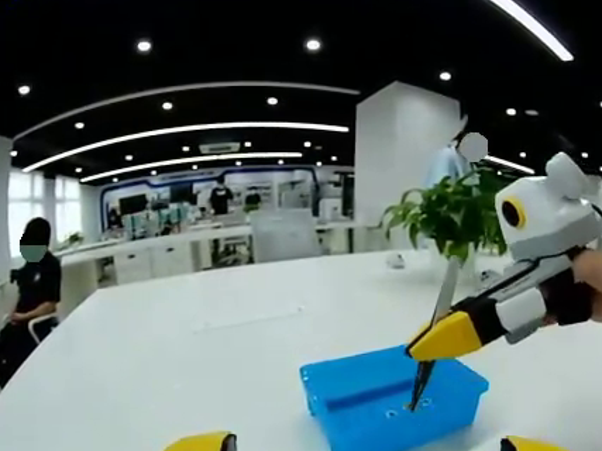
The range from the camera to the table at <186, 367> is 39.9cm.
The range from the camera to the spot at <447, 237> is 69.4cm.
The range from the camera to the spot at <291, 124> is 485.9cm.
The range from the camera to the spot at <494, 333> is 15.1cm.
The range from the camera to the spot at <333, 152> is 521.2cm.
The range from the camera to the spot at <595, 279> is 12.9cm.
